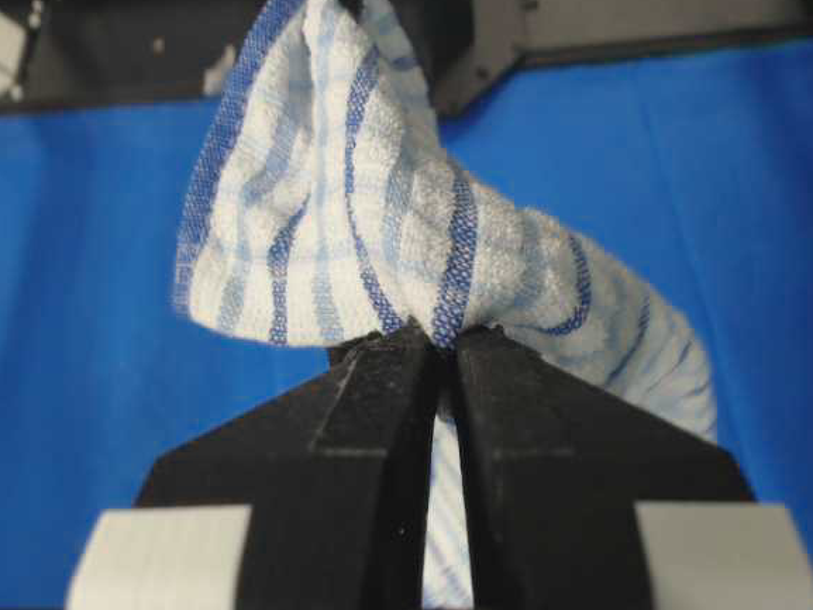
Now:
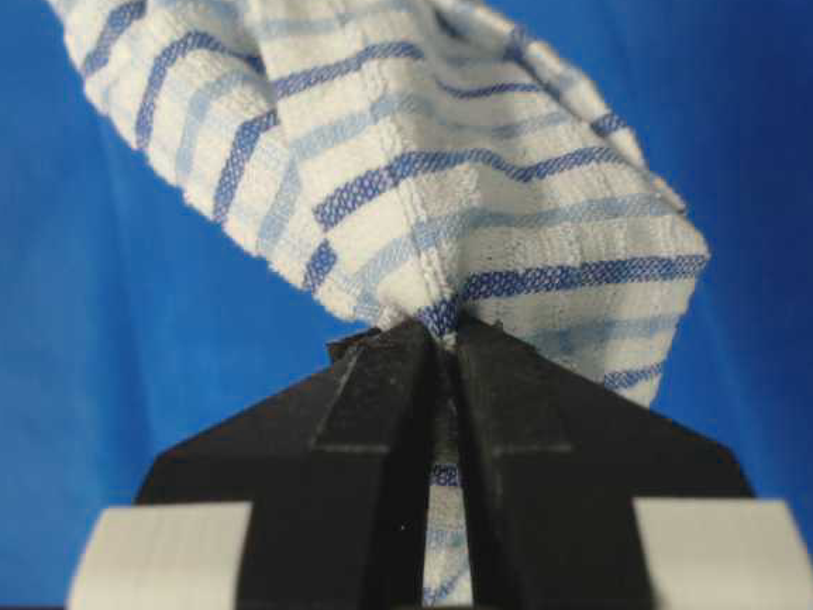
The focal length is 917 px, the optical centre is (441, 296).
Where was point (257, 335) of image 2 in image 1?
hidden
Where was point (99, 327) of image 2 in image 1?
hidden
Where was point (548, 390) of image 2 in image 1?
on the gripper
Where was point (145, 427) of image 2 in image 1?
hidden
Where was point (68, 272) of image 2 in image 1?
hidden
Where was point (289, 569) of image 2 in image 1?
on the gripper
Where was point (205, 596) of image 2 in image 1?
on the gripper
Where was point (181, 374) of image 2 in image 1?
hidden
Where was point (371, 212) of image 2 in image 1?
hidden
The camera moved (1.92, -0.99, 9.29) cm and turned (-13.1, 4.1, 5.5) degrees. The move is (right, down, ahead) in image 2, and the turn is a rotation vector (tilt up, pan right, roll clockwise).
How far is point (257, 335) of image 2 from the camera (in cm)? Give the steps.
Same point in image 1: hidden, so can't triangulate
Estimated depth ≈ 44.3 cm
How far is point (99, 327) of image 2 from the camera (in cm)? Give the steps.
Same point in image 1: hidden, so can't triangulate
Estimated depth ≈ 44.4 cm
